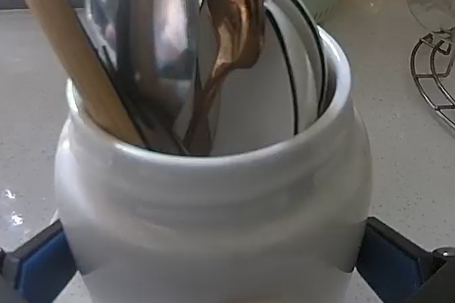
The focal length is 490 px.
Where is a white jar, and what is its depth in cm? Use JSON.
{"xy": [219, 257], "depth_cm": 8.5}
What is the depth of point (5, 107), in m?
0.311
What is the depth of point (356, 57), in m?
0.343
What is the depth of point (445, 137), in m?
0.274
